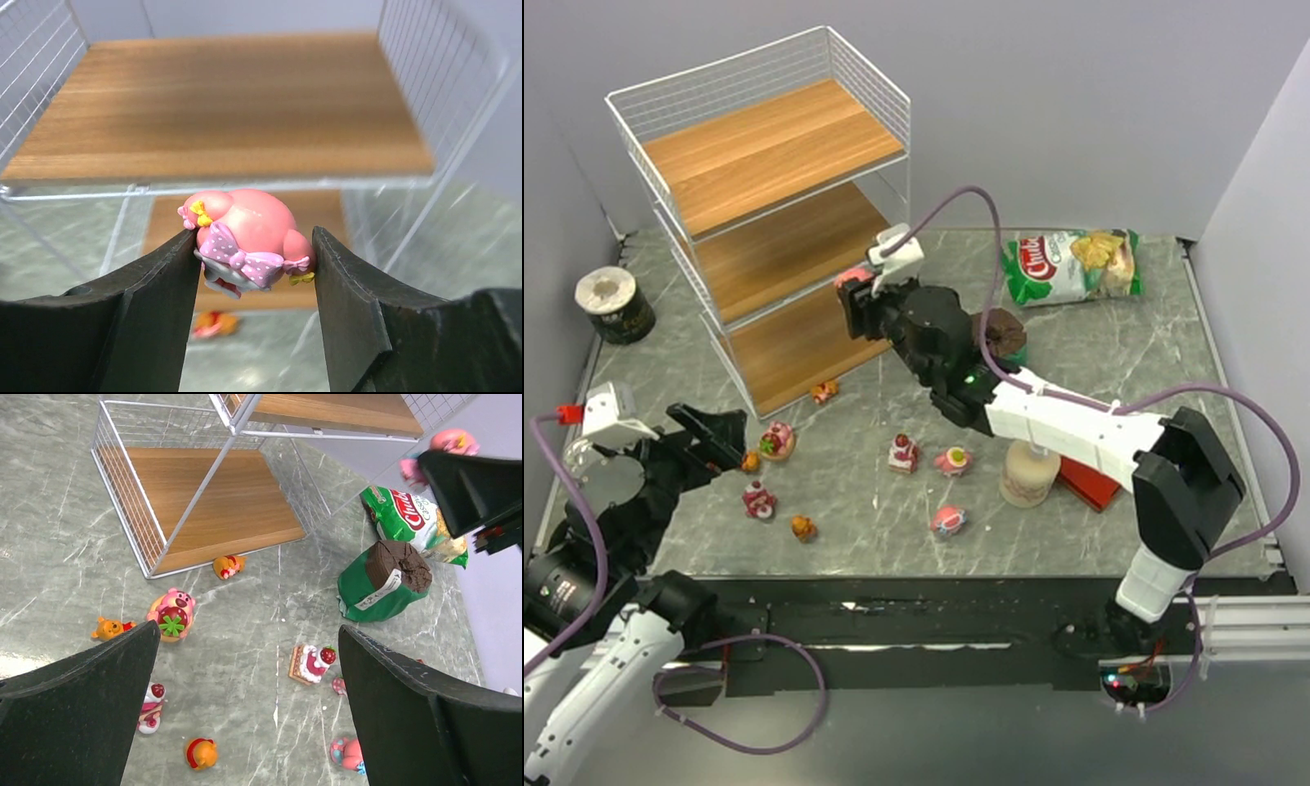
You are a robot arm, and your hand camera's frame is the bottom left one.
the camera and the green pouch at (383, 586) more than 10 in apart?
yes
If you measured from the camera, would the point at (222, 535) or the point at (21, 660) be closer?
point at (21, 660)
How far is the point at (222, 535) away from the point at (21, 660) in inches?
11.2
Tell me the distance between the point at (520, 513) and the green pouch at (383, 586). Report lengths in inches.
10.2
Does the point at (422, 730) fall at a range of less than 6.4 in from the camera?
yes
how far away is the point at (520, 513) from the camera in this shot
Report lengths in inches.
9.4
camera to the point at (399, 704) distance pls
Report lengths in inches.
3.3
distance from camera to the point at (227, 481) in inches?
20.6
